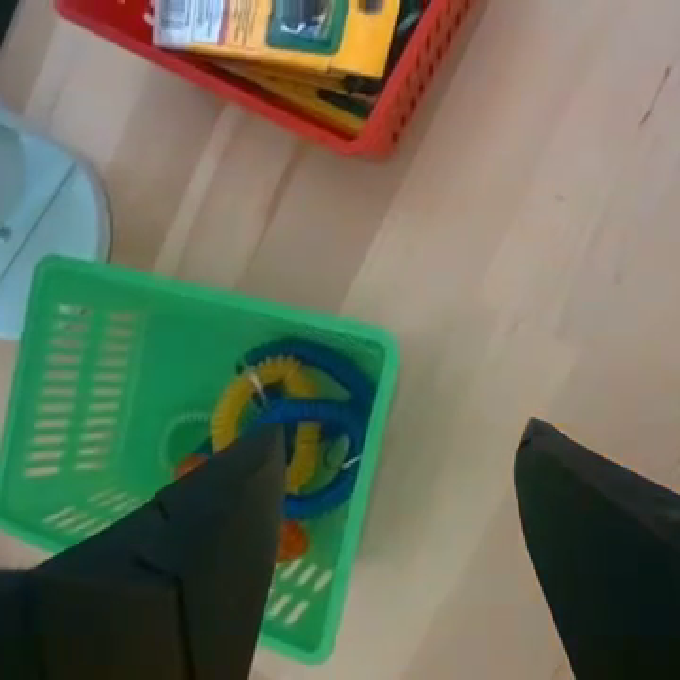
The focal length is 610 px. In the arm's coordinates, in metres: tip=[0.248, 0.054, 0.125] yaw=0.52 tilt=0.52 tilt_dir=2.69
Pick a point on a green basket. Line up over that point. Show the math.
Green basket: at (91, 435)
Going straight down, the gripper lands at: (478, 420)
Offset right in the image ~ -0.172 m
Offset up in the image ~ -0.009 m
Image right, in the arm's axes = (cos(yaw), sin(yaw)) = (cos(0.52), sin(0.52)) = (0.868, 0.497)
Image up, in the arm's axes = (-sin(yaw), cos(yaw)) = (-0.497, 0.868)
Move = offset right * image right + offset up * image up = -0.172 * (0.868, 0.497) + (-0.009) * (-0.497, 0.868) = (-0.145, -0.093) m
Target = tip + move = (0.248, 0.054) + (-0.145, -0.093) = (0.103, -0.039) m
Length of the move = sqrt((-0.145)**2 + (-0.093)**2) = 0.172 m
Lined up to begin with (within 0.02 m)? 0.172 >= 0.02, so no
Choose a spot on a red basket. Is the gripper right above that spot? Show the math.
Red basket: at (374, 104)
Going straight down, the gripper lands at: (478, 420)
Offset right in the image ~ -0.029 m
Offset up in the image ~ 0.111 m
Image right, in the arm's axes = (cos(yaw), sin(yaw)) = (cos(0.52), sin(0.52)) = (0.868, 0.497)
Image up, in the arm's axes = (-sin(yaw), cos(yaw)) = (-0.497, 0.868)
Move = offset right * image right + offset up * image up = -0.029 * (0.868, 0.497) + 0.111 * (-0.497, 0.868) = (-0.080, 0.082) m
Target = tip + move = (0.248, 0.054) + (-0.080, 0.082) = (0.168, 0.136) m
Length of the move = sqrt((-0.080)**2 + 0.082**2) = 0.115 m
Lined up (within 0.02 m)? 0.115 >= 0.02, so no
